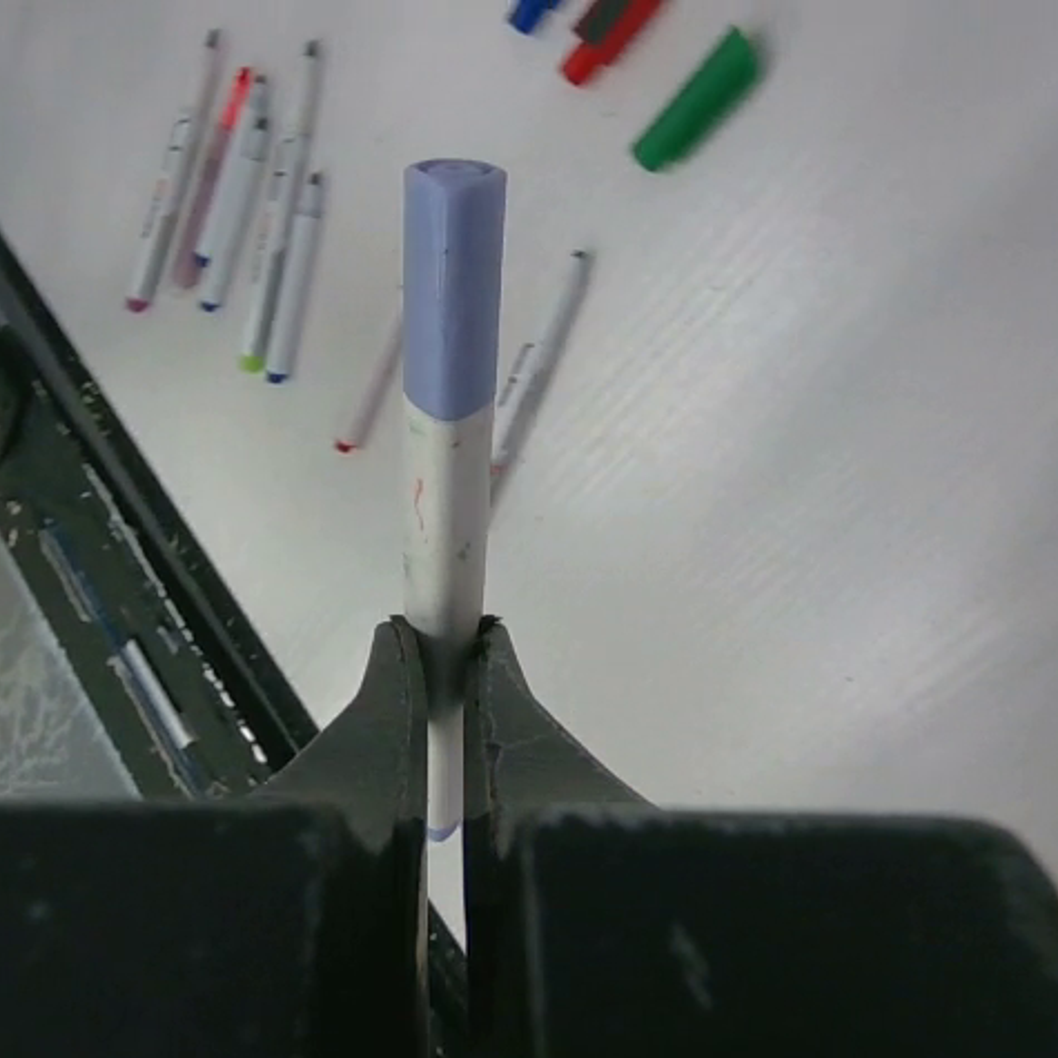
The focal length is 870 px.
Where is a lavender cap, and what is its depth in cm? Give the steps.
Pixel: (455, 199)
Edges: (447, 420), (456, 161)
Apparent size = sqrt((456 - 447)^2 + (420 - 161)^2) = 259 px
True size ≈ 3.1 cm
Distance from the camera = focal length * true size / apparent size = 870 * 3.1 / 259 = 10.4 cm
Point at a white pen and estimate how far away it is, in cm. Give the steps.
Pixel: (243, 172)
Edges: (205, 307), (256, 120)
Apparent size = sqrt((256 - 205)^2 + (307 - 120)^2) = 194 px
True size ≈ 8.3 cm
Distance from the camera = focal length * true size / apparent size = 870 * 8.3 / 194 = 37.2 cm
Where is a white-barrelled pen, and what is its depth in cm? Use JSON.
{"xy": [524, 388], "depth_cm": 29.6}
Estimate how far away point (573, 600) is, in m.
0.30
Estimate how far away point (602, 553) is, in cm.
29.2
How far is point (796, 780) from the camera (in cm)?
26.2
